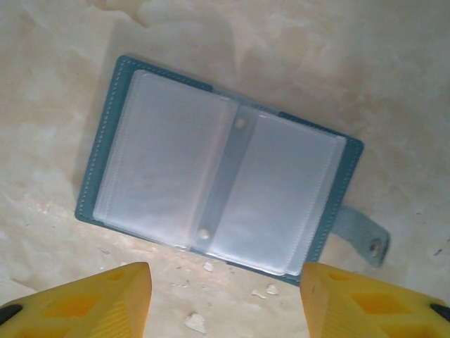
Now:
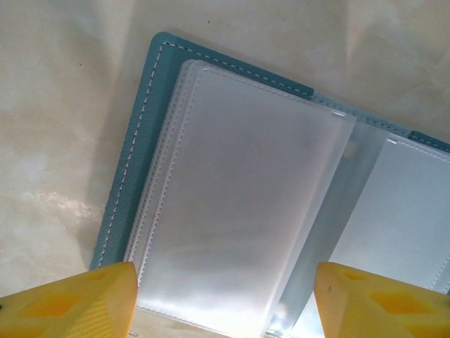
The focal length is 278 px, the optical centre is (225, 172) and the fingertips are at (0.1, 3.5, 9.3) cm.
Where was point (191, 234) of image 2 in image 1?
[140, 175]
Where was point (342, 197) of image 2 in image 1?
[235, 153]
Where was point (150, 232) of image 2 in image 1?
[114, 172]
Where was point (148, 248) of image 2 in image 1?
[114, 184]
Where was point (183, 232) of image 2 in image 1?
[135, 173]
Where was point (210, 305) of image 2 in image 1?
[154, 224]
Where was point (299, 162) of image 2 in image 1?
[205, 130]
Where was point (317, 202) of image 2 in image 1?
[218, 157]
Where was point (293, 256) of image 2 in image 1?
[205, 192]
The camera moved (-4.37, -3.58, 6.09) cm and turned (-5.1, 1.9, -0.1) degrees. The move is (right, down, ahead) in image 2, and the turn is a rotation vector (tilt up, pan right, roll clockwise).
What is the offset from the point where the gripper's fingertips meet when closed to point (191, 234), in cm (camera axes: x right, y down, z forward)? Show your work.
Same point in image 1: (140, 175)
Lens distortion: small
Corrected for the turn = (140, 175) rotated by (5.1, -1.9, 0.1) degrees = (130, 150)
Disparity in y = 150 - 234 = -84 px
Pixels from centre = 150 - 172 = -22 px
Depth = (focal length × move down - pixels from centre × move ahead) / disparity = (278 × (-3.58) - (-22) × 6.09) / (-84) = (-995.24 - (-133.98)) / (-84) = -861.26 / (-84) = 10.3 cm
Right of the camera = (x - centre x) × depth / focal length = (191 - 225) × 10.3 / 278 = -1.3 cm
Down from the camera = (y - centre y) × depth / focal length = (234 - 172) × 10.3 / 278 = 2.3 cm
Offset = (right, down, depth) - fingertips = (-1.3, 2.3, 10.3) - (0.1, 3.5, 9.3) = (-1.4, -1.2, 1.0) cm
Between the fingers? maybe
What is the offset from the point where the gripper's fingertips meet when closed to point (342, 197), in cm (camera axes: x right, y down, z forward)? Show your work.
Same point in image 1: (235, 153)
Lens distortion: small
Corrected for the turn = (235, 153) rotated by (5.1, -1.9, 0.1) degrees = (226, 128)
Disparity in x = 226 - 342 = -116 px
Pixels from centre = 226 - 225 = 1 px
Depth = (focal length × move right - pixels from centre × move ahead) / disparity = (278 × (-4.37) - 1 × 6.09) / (-116) = (-1214.86 - 6.09) / (-116) = -1220.95 / (-116) = 10.5 cm
Right of the camera = (x - centre x) × depth / focal length = (342 - 225) × 10.5 / 278 = 4.4 cm
Down from the camera = (y - centre y) × depth / focal length = (197 - 172) × 10.5 / 278 = 0.9 cm
Offset = (right, down, depth) - fingertips = (4.4, 0.9, 10.5) - (0.1, 3.5, 9.3) = (4.3, -2.6, 1.2) cm
Between the fingers? no
